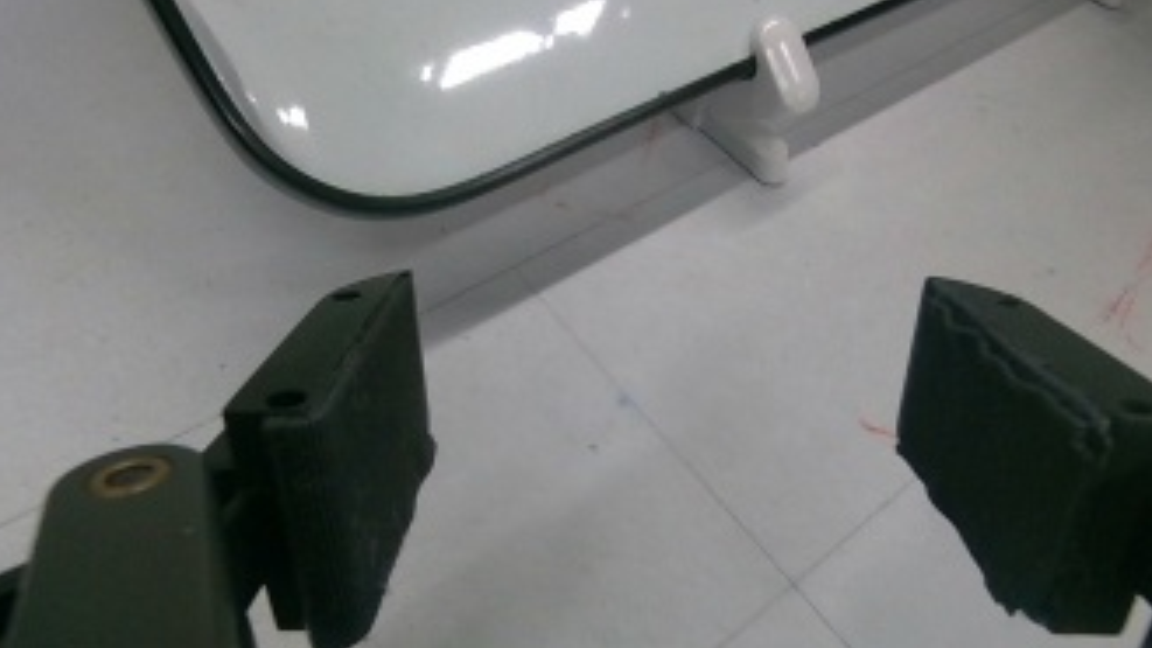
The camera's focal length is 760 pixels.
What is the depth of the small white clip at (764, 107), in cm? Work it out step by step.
Real size ≈ 3.1 cm
Edges: (730, 152), (808, 53)
Size in the image = √((808 - 730)² + (152 - 53)²) = 126 px
Distance = focal length · real size / size in the image = 760 · 3.1 / 126 = 18.7 cm
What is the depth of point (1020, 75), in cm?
23.9
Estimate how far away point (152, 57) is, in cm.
19.9
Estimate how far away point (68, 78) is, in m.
0.191
